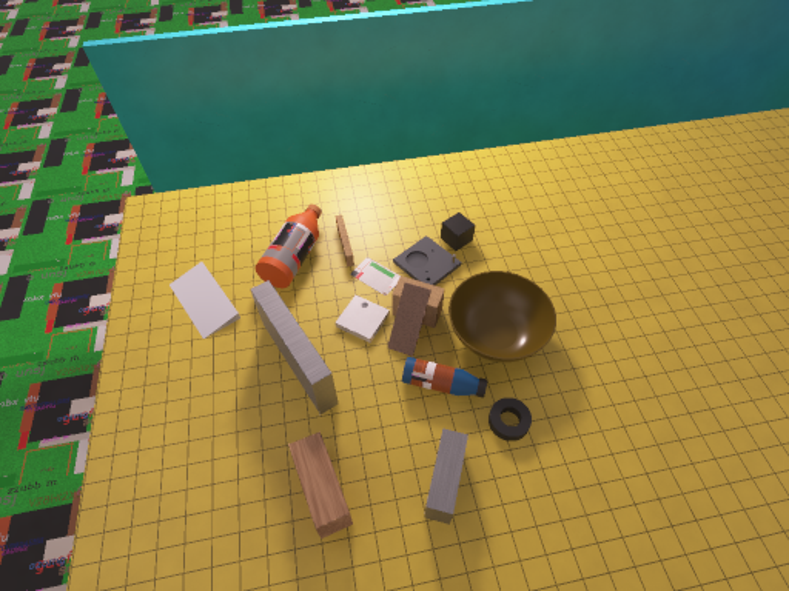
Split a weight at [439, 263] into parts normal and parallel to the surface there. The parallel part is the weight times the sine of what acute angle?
0 degrees
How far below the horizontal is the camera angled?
54 degrees
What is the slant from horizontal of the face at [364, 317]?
0 degrees
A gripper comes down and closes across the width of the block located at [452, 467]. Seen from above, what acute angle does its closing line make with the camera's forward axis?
75 degrees
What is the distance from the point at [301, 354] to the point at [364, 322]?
6.8 in
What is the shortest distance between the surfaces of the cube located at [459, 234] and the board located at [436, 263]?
0.7 in
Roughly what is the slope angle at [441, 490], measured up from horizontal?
0 degrees
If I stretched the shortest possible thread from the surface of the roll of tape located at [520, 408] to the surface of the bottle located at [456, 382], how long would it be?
0.7 in
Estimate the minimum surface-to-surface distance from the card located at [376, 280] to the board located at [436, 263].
0.5 in
